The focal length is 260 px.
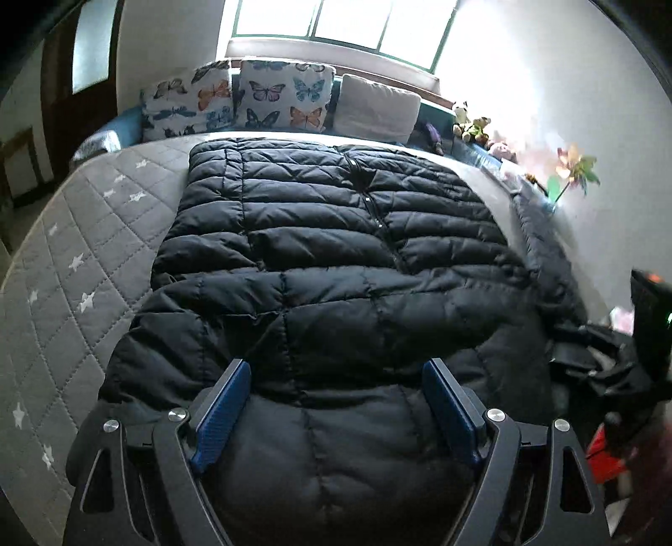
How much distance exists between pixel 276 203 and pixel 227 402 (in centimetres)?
22.0

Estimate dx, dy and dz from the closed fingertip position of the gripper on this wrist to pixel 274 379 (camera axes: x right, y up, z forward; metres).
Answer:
(-0.038, -0.021, 0.019)

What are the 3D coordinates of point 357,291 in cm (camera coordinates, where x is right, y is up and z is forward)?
(1.6, -0.2, 20.3)

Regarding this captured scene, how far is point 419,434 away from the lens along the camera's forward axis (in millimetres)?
141

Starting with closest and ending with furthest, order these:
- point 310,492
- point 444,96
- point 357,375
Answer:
1. point 310,492
2. point 357,375
3. point 444,96

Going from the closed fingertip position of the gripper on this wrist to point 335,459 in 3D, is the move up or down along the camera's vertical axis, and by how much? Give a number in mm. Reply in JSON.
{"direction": "down", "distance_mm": 62}

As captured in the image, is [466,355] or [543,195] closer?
[466,355]

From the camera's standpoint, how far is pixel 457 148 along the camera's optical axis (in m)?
2.07

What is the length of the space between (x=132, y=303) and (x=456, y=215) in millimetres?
430

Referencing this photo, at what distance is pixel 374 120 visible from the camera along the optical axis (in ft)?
5.74

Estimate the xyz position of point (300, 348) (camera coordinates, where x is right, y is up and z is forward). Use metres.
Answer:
(-0.024, -0.038, 0.162)

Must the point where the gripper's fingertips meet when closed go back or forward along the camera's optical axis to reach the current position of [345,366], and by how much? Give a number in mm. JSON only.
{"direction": "forward", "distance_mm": 32}

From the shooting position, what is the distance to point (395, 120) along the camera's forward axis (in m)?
1.79

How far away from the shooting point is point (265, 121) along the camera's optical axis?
1549 millimetres

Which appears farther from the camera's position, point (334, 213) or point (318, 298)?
point (334, 213)

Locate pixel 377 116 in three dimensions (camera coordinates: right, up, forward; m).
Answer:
(0.328, 1.387, 1.736)

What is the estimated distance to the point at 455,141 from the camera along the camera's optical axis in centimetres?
206.3

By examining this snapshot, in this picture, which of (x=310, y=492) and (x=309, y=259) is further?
(x=309, y=259)

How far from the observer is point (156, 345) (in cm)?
13.5

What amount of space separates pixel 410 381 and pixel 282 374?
0.09 m

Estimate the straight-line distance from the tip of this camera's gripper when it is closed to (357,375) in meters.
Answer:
0.04

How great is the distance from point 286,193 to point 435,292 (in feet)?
0.63

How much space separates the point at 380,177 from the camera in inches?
14.47

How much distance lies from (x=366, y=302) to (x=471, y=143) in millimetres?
2536

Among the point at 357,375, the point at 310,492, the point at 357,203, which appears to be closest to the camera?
the point at 310,492

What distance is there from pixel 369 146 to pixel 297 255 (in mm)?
375

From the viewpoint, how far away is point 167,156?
1.242 ft
